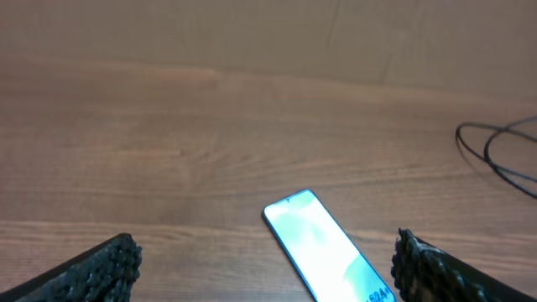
Before approaching the phone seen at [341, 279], the arm must first move 3 inches right and 7 inches down.
The phone lies ahead of the gripper tips, along the gripper axis, by 5 inches.
